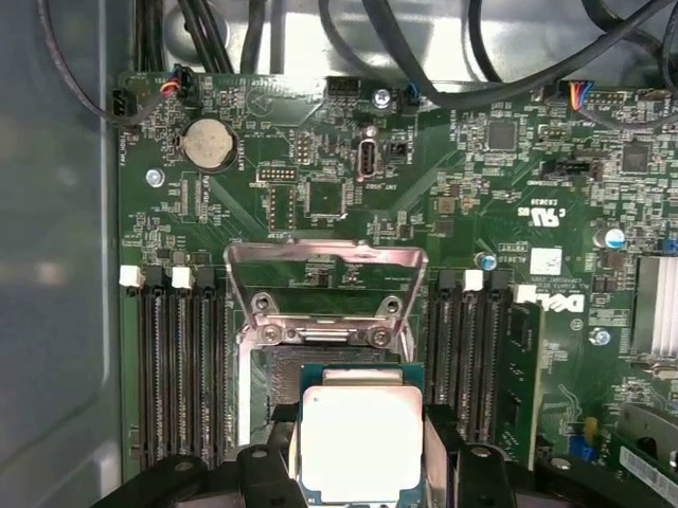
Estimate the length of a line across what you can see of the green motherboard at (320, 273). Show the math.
Actual size ≈ 21.0 cm
Edge pixels: (144, 276), (639, 269)
Apparent size = sqrt((639 - 144)^2 + (276 - 269)^2) = 495 px
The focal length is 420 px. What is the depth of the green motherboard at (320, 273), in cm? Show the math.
Depth = focal length * actual size / apparent size = 420 * 21.0 / 495 = 17.8 cm
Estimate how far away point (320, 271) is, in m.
0.182
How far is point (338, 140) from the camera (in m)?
0.178
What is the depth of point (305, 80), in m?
0.175
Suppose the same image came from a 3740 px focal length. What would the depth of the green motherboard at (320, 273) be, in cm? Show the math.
Depth = focal length * actual size / apparent size = 3740 * 21.0 / 495 = 158.7 cm
